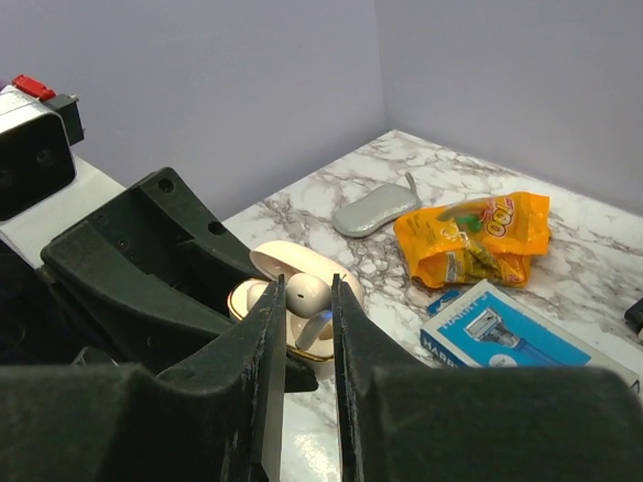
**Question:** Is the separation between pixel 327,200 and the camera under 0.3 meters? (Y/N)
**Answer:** N.

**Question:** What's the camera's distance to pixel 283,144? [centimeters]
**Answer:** 85.6 centimeters.

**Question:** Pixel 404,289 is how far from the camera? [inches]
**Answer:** About 23.6 inches.

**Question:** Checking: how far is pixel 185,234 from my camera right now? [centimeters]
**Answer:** I'd estimate 20.8 centimeters.

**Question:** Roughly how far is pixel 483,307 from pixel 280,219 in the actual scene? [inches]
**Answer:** Looks like 15.6 inches.

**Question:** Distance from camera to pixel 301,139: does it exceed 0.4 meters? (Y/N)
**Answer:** Y.

